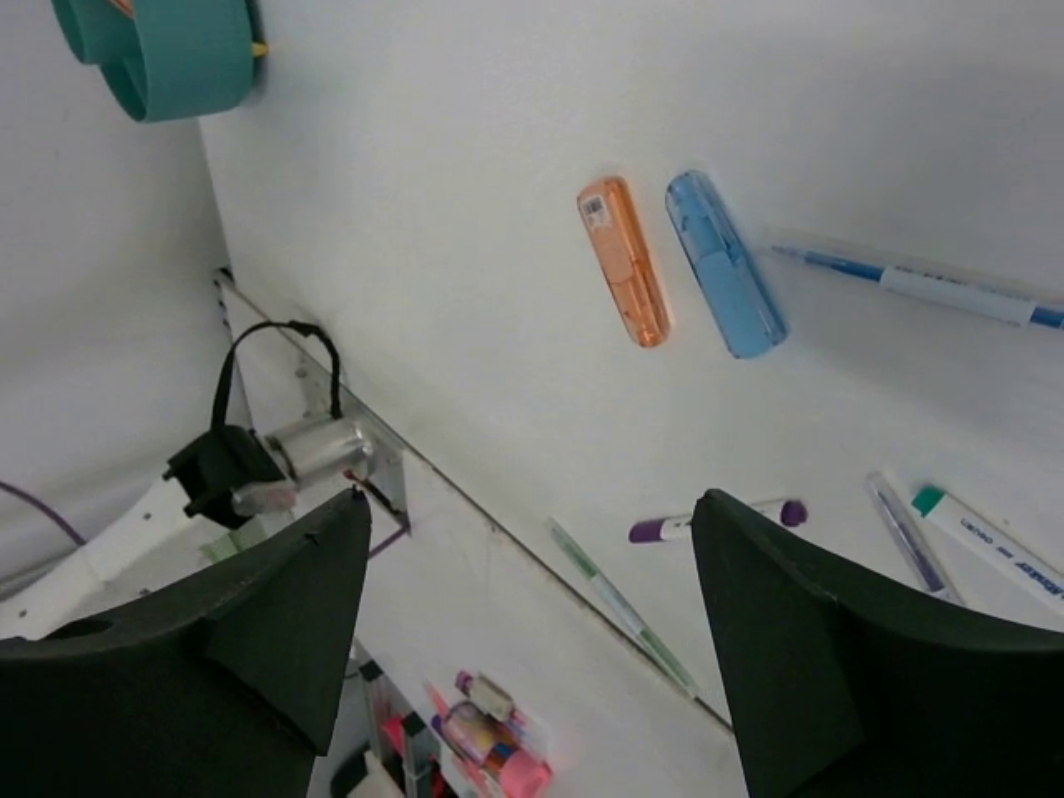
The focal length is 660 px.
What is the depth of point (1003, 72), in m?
0.194
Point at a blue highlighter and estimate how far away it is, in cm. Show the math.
Pixel: (748, 316)
Opposite edges: (676, 177), (764, 352)
Size in the image = sqrt((764 - 676)^2 + (352 - 177)^2) = 196 px
Physical size ≈ 8.4 cm
Distance = focal length * physical size / size in the image = 660 * 8.4 / 196 = 28.3 cm
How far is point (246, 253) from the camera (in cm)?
73.1
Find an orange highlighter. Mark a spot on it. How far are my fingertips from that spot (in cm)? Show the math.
Where the fingertips would meet: at (531, 502), depth ≈ 14.9 cm
Orange highlighter: at (607, 211), depth ≈ 31.2 cm
Forward = object depth - fingertip depth = 31.2 - 14.9 = 16.3 cm
Right of the fingertips ≈ 3.3 cm
Down from the fingertips ≈ -11.5 cm
Straight-line distance = sqrt(forward^2 + right^2 + down^2) = sqrt(16.3^2 + 3.3^2 + (-11.5)^2) = 20.2 cm
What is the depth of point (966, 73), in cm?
20.1
